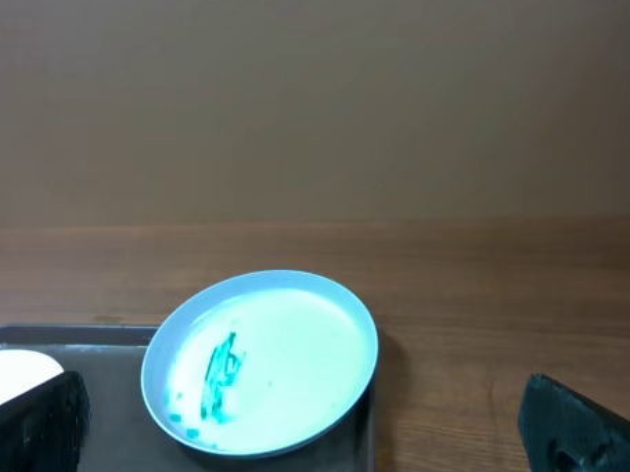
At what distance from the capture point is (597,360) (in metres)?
0.35

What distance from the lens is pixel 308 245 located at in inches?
22.19

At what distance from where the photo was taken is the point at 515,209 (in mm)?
573

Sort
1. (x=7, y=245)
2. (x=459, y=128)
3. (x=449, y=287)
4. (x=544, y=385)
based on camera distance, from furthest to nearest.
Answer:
1. (x=7, y=245)
2. (x=459, y=128)
3. (x=449, y=287)
4. (x=544, y=385)

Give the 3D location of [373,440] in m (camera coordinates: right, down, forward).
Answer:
(0.037, 0.131, 0.289)

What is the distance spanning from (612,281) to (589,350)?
11.7 centimetres

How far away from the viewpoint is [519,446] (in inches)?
11.31

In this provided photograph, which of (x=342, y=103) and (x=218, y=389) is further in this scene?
(x=342, y=103)

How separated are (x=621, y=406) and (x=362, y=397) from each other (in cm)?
17.4

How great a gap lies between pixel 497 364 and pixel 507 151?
0.29 meters

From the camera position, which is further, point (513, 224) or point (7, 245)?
point (7, 245)

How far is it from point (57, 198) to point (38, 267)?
147mm

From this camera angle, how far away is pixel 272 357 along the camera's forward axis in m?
0.36

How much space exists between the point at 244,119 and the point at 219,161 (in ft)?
0.23

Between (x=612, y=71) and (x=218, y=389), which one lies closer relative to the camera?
(x=218, y=389)

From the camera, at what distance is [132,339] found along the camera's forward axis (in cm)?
41.1

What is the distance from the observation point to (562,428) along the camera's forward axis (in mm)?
81

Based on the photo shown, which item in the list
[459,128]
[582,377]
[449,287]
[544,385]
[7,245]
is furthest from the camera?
[7,245]

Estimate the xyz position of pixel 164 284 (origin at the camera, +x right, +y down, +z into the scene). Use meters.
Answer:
(-0.173, 0.056, 0.512)

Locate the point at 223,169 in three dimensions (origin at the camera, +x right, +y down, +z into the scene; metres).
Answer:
(-0.126, -0.091, 0.614)

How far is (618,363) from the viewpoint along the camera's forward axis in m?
0.34

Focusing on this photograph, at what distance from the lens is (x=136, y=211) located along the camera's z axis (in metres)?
0.67

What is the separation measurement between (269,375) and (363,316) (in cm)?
8.7
